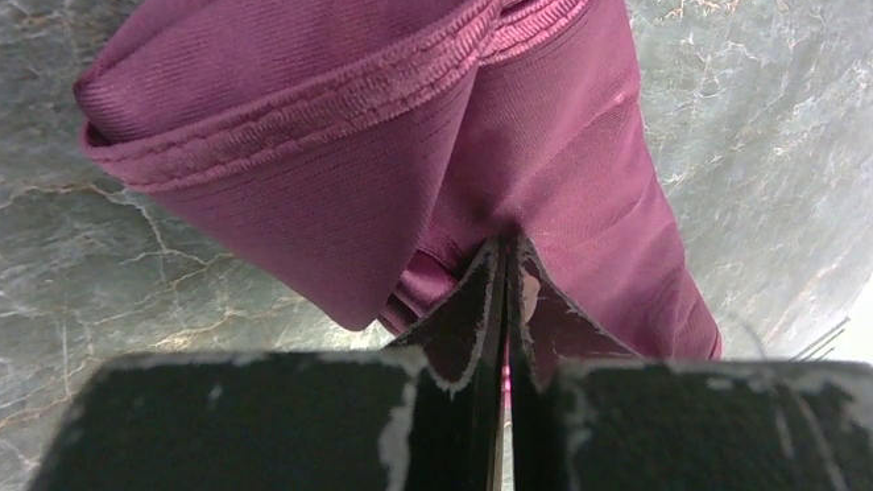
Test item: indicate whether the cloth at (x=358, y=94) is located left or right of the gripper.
Left

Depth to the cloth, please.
9.1 centimeters

